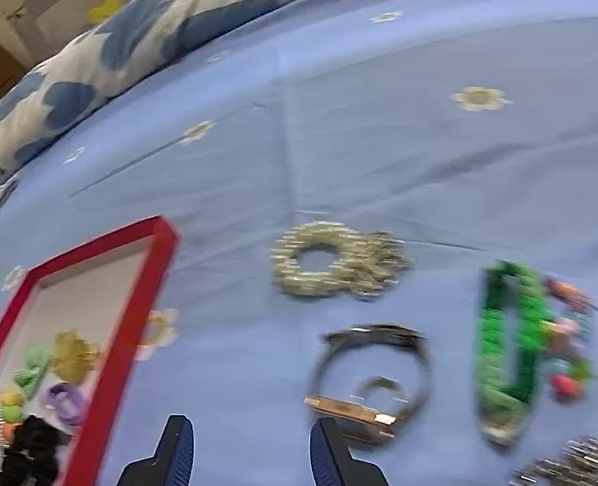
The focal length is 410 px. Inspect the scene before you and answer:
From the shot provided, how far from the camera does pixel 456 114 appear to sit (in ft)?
1.055

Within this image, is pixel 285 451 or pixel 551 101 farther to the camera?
pixel 551 101

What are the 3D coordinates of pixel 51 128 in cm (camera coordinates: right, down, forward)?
(-56.6, -30.0, 82.4)

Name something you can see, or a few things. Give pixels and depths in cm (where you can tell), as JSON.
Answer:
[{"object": "silver chain", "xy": [597, 480]}, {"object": "watch", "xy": [370, 384], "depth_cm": 18.8}, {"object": "green bracelet", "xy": [507, 350]}, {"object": "silver bracelet", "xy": [337, 260]}]

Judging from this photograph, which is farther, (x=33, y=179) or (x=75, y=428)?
(x=33, y=179)

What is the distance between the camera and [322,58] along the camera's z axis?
1.676ft

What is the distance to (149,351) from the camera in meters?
0.261

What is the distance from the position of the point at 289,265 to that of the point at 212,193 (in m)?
0.151

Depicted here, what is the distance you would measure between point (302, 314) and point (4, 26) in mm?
1971

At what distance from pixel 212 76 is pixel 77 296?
44.2 cm

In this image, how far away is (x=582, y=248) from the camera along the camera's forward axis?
0.193 metres

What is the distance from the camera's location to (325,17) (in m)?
0.651

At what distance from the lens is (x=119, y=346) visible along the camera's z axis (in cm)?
24.6

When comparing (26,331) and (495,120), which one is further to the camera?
(26,331)

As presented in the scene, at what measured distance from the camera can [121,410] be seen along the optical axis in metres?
0.231

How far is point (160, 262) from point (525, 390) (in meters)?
0.270

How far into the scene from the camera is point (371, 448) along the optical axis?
0.538 feet

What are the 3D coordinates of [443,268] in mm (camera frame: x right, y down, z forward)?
(82, 12, 223)
